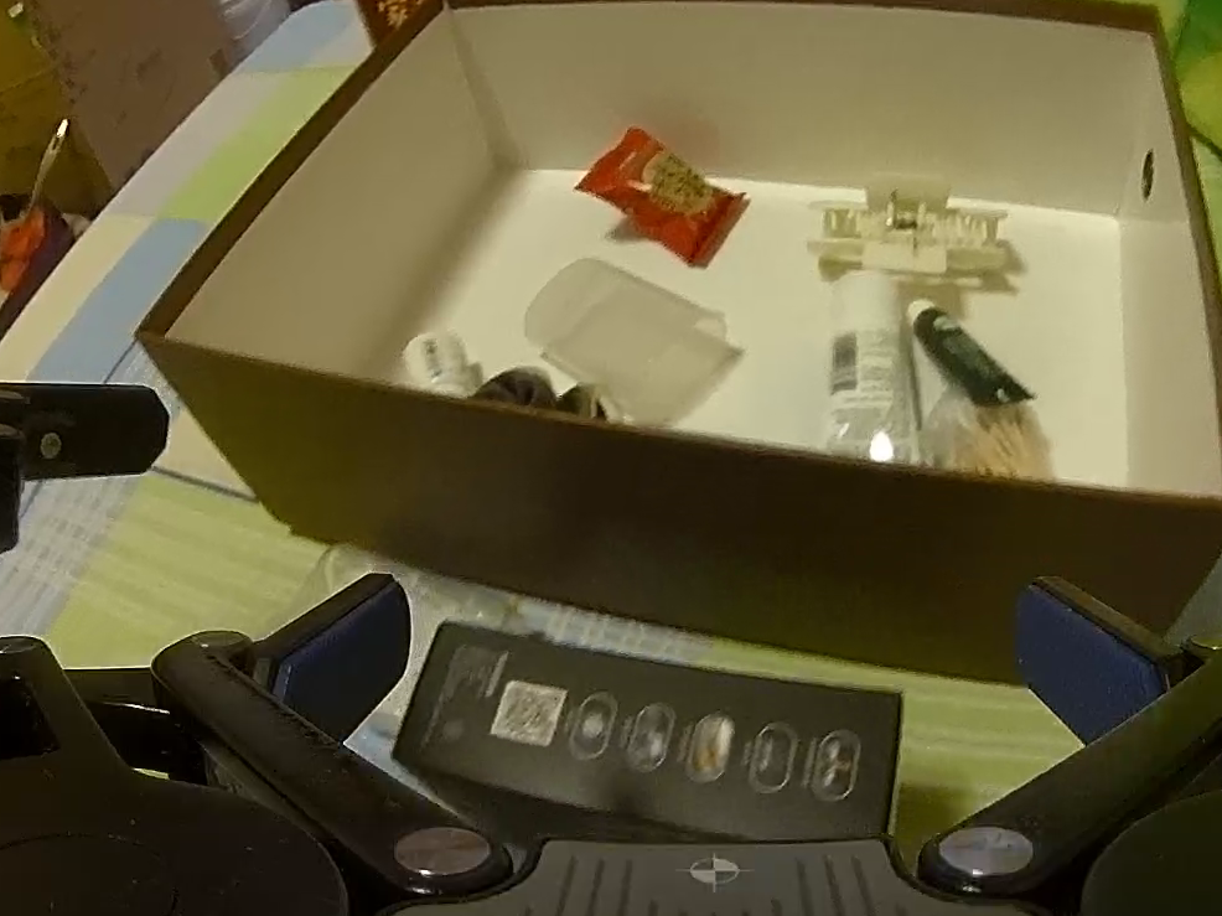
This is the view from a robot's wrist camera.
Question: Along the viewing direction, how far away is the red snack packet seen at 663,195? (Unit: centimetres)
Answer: 42.7

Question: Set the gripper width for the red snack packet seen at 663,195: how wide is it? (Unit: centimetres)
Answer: 3.9

